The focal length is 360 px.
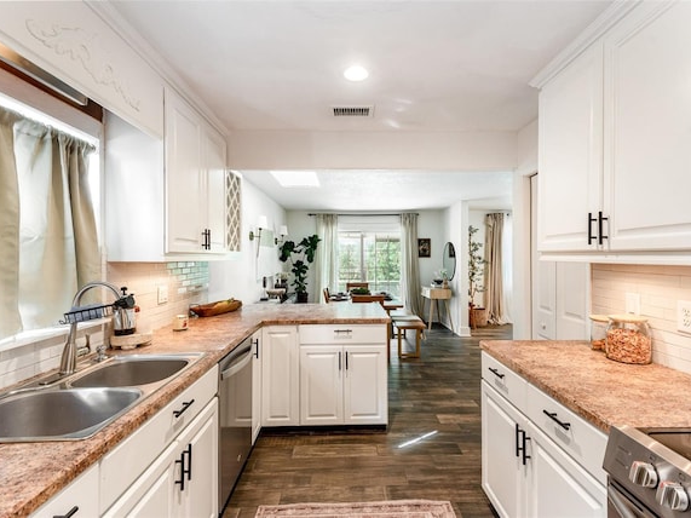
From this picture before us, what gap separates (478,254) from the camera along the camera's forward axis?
23.3ft

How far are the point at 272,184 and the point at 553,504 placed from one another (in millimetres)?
4540

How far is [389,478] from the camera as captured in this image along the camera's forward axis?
7.15ft

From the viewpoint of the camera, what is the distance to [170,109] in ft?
6.72

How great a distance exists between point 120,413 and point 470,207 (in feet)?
21.4

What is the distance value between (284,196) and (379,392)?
405cm

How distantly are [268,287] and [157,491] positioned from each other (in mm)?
4634

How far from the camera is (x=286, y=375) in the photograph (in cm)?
270

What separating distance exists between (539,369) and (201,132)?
244cm

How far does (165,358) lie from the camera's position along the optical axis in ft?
5.73

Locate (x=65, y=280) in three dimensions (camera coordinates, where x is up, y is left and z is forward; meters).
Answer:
(-0.10, 1.29, 1.69)

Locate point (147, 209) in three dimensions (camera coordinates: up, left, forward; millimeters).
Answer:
(264, 1070, 1960)

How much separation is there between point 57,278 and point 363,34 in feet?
5.87

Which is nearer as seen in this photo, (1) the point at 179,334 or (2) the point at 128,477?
(2) the point at 128,477

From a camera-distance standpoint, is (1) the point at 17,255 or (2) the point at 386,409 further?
(2) the point at 386,409

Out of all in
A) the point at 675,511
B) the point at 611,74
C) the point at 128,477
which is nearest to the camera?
the point at 675,511

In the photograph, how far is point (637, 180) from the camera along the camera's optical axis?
1.28 meters

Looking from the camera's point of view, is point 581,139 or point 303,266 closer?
point 581,139

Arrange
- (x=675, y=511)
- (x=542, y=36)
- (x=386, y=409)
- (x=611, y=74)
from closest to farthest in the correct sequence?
(x=675, y=511), (x=611, y=74), (x=542, y=36), (x=386, y=409)

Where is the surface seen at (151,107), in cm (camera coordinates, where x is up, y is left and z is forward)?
(79, 100, 188)

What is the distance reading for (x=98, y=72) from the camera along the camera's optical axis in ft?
4.87

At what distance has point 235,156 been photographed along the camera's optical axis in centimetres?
304

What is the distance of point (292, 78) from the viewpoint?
2092mm
